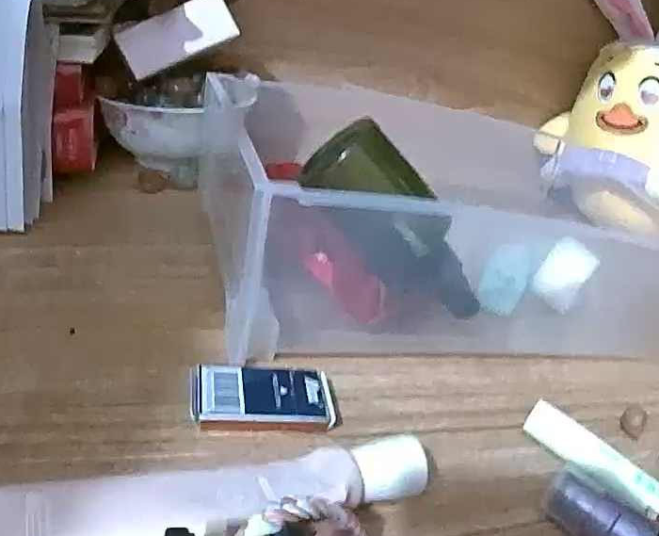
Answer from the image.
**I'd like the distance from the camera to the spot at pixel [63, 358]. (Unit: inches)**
Its depth is about 8.2 inches.

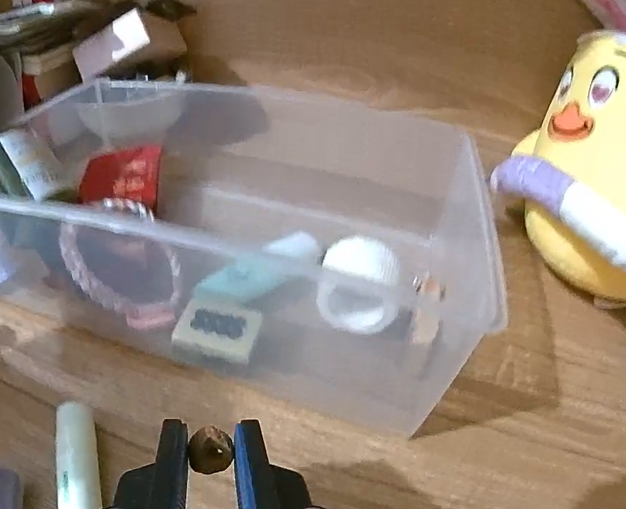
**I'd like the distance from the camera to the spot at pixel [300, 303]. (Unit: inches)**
Its depth is about 5.5 inches.

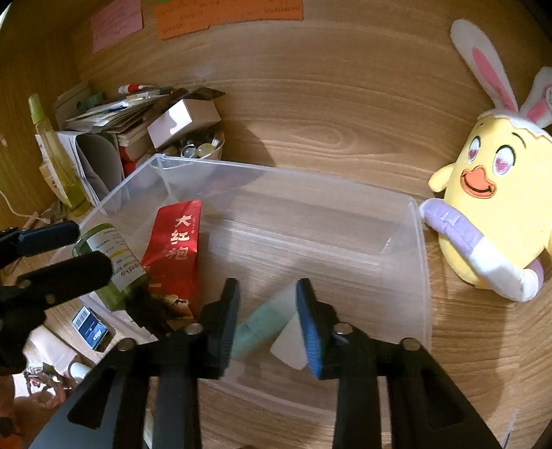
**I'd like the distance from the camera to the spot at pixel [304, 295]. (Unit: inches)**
Its depth is about 3.9 inches.

